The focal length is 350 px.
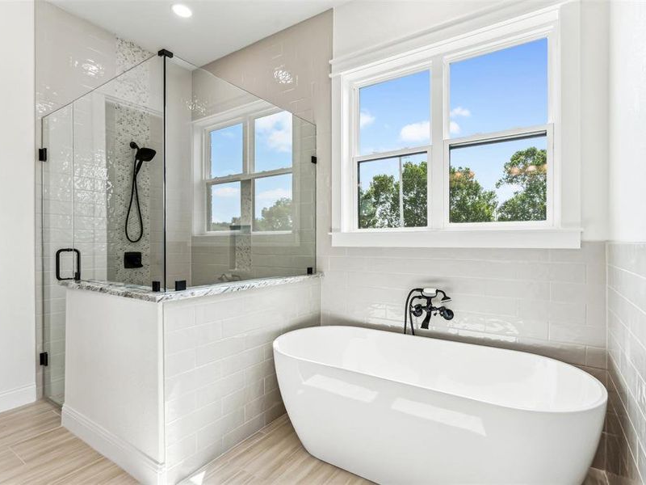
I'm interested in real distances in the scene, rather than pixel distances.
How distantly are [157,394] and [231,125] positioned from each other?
5.15 ft

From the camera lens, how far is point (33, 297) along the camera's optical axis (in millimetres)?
2578

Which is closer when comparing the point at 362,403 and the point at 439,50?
the point at 362,403

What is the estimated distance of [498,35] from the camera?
2.03 m

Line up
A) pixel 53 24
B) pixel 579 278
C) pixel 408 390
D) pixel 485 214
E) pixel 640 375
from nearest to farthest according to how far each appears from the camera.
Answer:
pixel 640 375 < pixel 408 390 < pixel 579 278 < pixel 485 214 < pixel 53 24

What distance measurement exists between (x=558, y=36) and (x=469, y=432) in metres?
2.04

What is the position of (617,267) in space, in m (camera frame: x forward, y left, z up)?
(1.46, -1.27, -0.11)

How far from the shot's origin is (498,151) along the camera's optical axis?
209 cm

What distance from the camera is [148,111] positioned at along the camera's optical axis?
195 centimetres

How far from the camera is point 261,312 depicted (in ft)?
7.18

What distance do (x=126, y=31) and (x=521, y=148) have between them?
3211 millimetres

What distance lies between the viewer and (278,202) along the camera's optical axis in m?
2.50

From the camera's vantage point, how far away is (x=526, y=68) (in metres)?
2.00

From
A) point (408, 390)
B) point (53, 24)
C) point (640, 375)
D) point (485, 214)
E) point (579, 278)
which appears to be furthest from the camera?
point (53, 24)

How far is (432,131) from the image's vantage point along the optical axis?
228 centimetres

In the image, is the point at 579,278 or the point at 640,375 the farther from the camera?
the point at 579,278

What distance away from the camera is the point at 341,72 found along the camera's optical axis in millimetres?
2610

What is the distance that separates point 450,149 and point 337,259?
3.59ft

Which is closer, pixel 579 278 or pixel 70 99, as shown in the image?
pixel 579 278

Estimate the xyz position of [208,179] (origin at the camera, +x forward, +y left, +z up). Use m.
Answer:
(2.11, 0.67, 0.37)

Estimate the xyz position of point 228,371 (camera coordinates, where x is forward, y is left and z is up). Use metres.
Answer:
(1.98, 0.53, -0.72)

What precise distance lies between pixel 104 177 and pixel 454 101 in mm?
2317

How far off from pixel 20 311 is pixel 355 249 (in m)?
2.36
